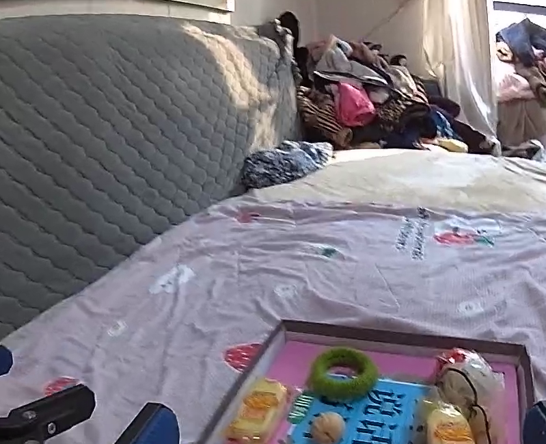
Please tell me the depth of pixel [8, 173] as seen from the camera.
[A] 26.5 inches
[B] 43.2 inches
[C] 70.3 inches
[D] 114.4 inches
A
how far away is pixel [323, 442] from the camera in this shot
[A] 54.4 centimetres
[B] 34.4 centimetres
B
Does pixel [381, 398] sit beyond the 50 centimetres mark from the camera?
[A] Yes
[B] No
B
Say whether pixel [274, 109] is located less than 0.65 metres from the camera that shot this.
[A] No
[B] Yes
A
